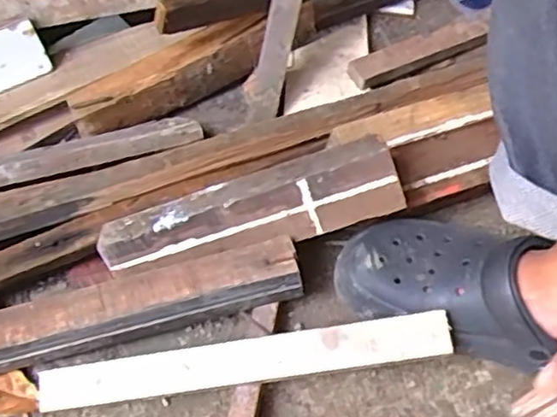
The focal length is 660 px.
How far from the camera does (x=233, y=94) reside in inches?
30.04

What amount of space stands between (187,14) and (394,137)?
240 mm

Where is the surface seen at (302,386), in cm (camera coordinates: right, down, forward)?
(2.2, 16.1, 59.8)

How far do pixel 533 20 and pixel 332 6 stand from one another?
335mm

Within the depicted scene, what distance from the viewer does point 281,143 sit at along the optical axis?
664 mm

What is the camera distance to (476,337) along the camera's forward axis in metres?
0.551

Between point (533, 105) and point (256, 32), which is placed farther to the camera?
point (256, 32)

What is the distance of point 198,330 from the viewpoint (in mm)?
618

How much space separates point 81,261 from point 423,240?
0.326m

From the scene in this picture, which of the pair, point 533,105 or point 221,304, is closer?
point 533,105

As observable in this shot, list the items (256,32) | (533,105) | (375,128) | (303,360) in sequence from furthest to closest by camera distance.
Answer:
(256,32)
(375,128)
(303,360)
(533,105)

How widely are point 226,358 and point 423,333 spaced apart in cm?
16.4

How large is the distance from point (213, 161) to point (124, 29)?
0.749 ft

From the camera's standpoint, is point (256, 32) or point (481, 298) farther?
point (256, 32)

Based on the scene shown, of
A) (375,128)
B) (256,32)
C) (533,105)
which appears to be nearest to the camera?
(533,105)

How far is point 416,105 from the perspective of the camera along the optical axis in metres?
0.652

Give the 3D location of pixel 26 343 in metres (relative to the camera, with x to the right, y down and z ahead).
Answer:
(-0.213, 0.115, 0.553)

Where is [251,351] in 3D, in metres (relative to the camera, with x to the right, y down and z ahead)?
(-0.023, 0.122, 0.560)

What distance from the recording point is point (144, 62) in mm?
703

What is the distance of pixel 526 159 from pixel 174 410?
36.3cm

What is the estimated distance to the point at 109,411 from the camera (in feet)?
1.917

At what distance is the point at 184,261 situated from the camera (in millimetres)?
576

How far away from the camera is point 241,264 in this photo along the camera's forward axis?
0.571 m
